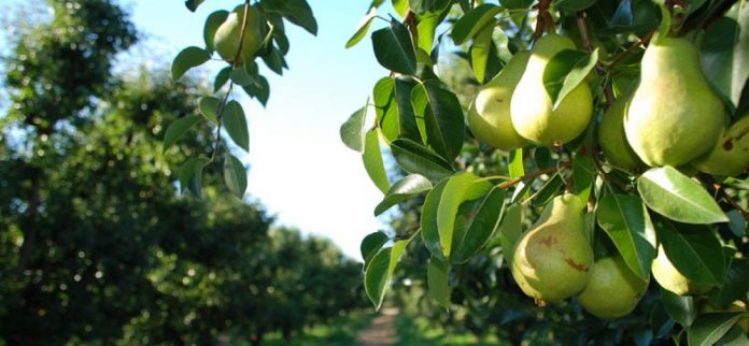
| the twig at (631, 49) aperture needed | 0.4 centimetres |
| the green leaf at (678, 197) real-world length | 6.6 centimetres |
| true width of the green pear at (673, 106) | 6.4 centimetres |
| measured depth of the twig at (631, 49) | 65.4 centimetres |
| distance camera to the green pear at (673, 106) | 59.4 centimetres |
